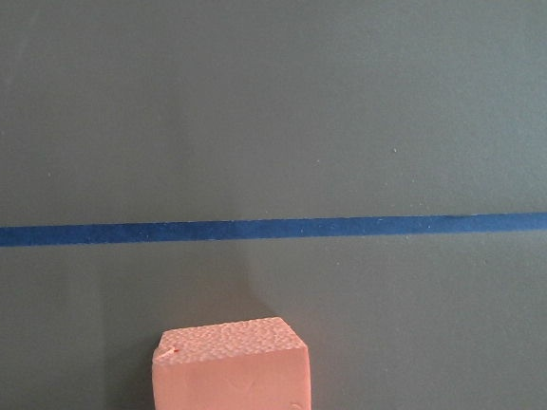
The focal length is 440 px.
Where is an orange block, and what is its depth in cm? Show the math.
Pixel: (241, 364)
Edge pixels: (153, 363), (309, 363)
Size in pixels = 309 - 153 = 156 px
True size: about 5.9 cm
Depth = focal length * true size / size in pixels = 440 * 5.9 / 156 = 16.6 cm
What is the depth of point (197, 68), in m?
0.238
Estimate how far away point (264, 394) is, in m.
0.166
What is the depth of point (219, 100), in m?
0.237
